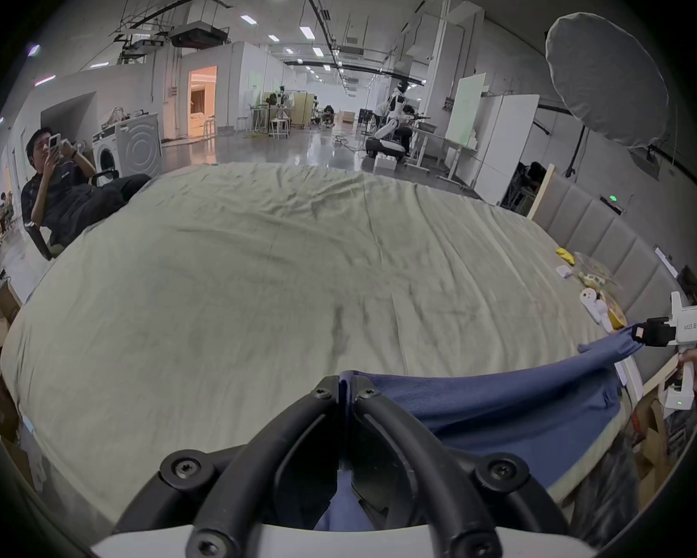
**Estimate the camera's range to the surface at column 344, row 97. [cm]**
Around 513.2 centimeters.

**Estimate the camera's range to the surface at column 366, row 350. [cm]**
Around 26.9 centimeters.

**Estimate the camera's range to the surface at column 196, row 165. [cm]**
Around 79.6 centimeters.

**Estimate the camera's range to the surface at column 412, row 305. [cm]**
Around 34.2 centimeters.

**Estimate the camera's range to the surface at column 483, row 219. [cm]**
Around 76.5 centimeters.

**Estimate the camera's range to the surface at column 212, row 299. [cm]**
Around 28.1 centimeters.

